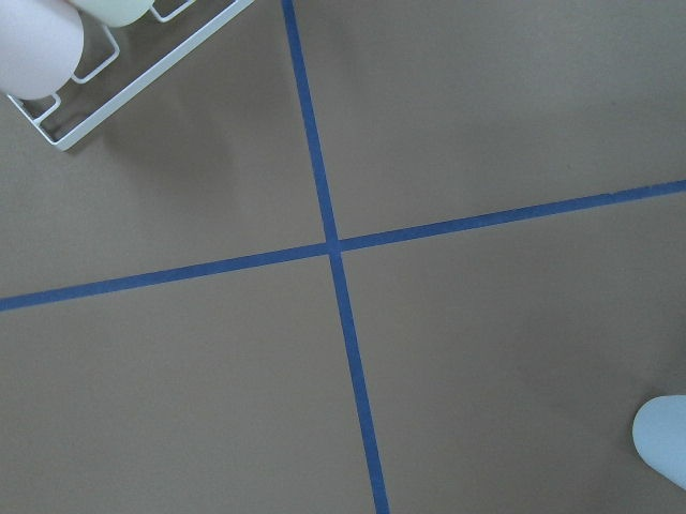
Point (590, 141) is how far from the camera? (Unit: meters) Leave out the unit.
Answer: 0.419
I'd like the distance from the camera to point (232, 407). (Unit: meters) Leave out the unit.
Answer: 0.385
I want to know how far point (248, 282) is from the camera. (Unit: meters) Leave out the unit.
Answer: 0.399
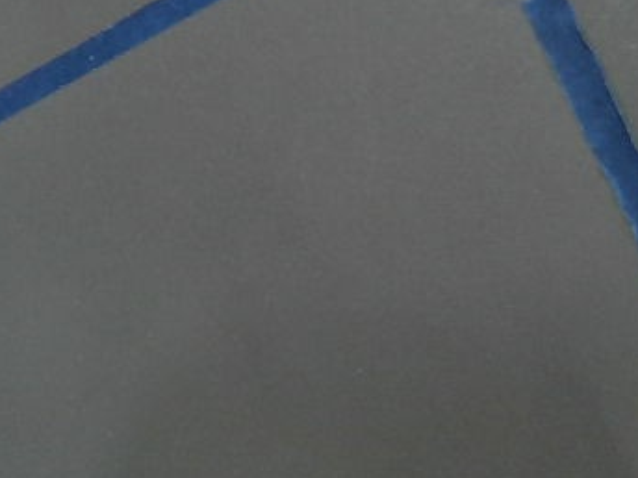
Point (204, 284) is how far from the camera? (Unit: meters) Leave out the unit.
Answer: 0.227
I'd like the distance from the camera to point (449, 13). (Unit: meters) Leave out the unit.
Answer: 0.223
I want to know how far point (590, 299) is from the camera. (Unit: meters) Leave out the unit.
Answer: 0.201
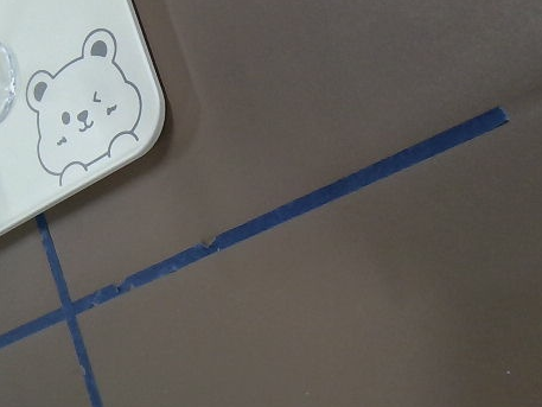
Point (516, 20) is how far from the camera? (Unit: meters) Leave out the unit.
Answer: 0.282
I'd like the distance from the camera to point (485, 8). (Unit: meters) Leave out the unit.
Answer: 0.288
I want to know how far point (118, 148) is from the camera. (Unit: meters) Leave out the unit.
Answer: 0.389
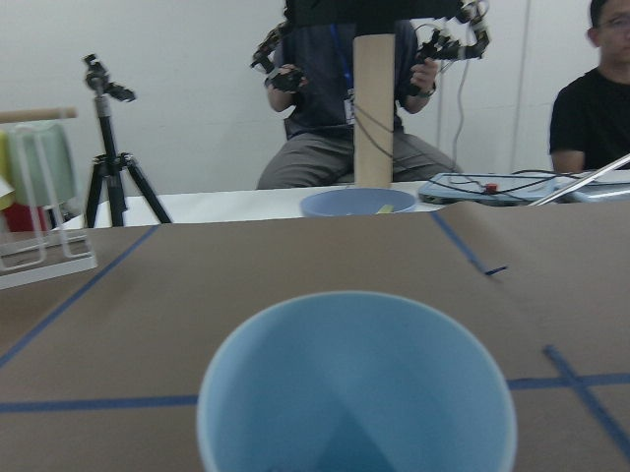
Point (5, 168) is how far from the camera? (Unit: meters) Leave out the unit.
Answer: 0.506
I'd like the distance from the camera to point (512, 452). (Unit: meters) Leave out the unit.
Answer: 0.130
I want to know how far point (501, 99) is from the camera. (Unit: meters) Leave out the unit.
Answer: 2.440
